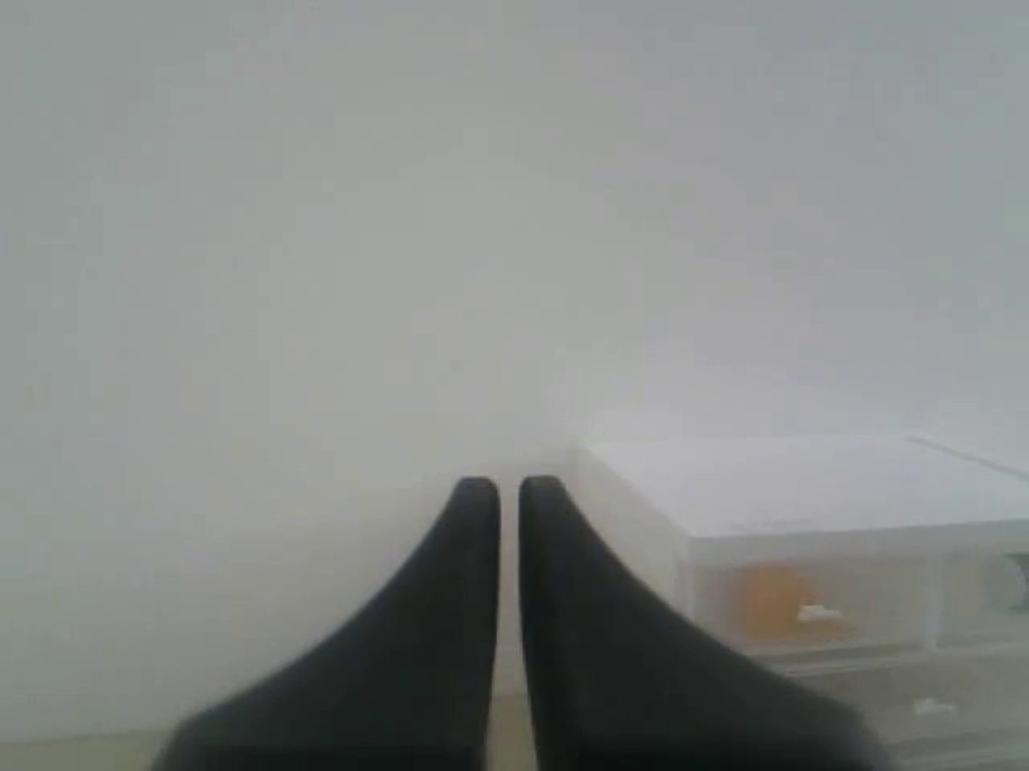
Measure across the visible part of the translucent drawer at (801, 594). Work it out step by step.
Physical size ≈ 6.2 cm
Opposite edges: (800, 562), (803, 652)
Apparent size = √((803 − 800)² + (652 − 562)²) = 90 px
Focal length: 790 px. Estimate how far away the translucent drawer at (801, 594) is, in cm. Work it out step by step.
Depth = focal length × physical size ÷ apparent size = 790 × 6.2 ÷ 90 = 54.4 cm
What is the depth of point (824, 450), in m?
0.715
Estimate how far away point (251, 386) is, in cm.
66.5
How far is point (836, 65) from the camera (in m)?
0.706
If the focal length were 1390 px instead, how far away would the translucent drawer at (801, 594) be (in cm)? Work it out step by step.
Depth = focal length × physical size ÷ apparent size = 1390 × 6.2 ÷ 90 = 95.8 cm
